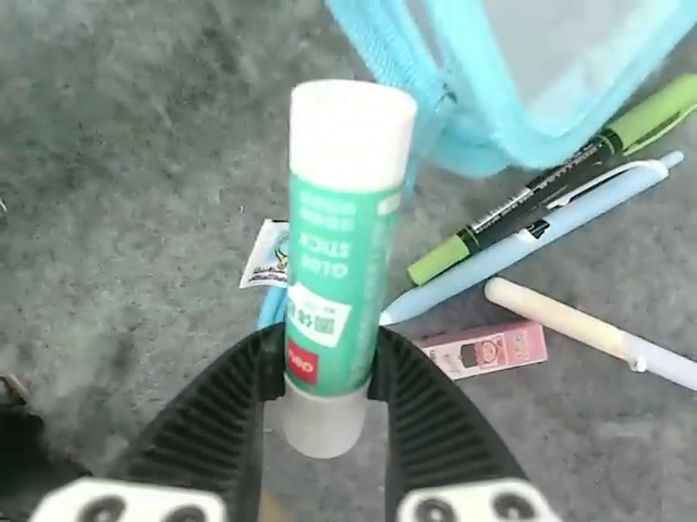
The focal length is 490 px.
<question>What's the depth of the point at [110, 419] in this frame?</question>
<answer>Around 209 mm.</answer>
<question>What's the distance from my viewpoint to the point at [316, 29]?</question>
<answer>It's 189 mm away.</answer>
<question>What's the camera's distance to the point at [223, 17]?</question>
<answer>Depth: 185 mm.</answer>
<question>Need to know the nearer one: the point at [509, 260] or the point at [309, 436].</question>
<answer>Should be the point at [309, 436].</answer>
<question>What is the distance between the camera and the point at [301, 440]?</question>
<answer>About 128 mm from the camera.</answer>
